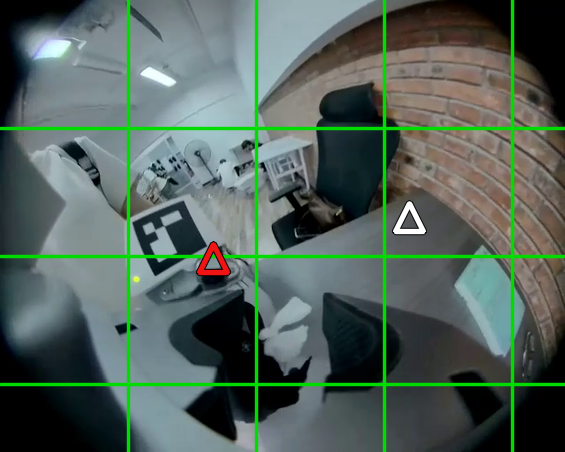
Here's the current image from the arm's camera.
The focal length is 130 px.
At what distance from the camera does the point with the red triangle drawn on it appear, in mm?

104 millimeters

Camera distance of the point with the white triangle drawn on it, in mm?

335 millimeters

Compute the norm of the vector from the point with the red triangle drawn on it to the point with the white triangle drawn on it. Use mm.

518 millimeters

